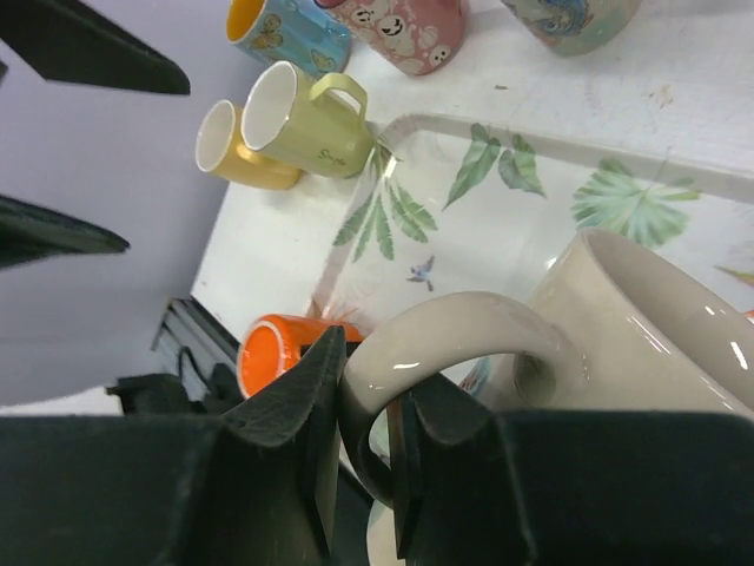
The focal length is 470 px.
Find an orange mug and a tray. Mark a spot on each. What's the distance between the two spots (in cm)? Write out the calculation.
Orange mug: pixel (276, 342), depth ≈ 37.9 cm
Tray: pixel (467, 205), depth ≈ 38.3 cm
Offset across the image ≈ 19.3 cm
Depth offset = 38.3 - 37.9 = 0.4 cm
Straight-line distance = √(offset across the image² + depth offset²) = √(19.3² + 0.4²) = 19.3 cm
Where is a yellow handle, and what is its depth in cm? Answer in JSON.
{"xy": [333, 81], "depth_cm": 38.7}
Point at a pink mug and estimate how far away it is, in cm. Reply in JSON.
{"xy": [415, 34], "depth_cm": 39.8}
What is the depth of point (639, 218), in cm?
29.6
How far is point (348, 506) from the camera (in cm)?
39.1
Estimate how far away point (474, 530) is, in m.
0.04
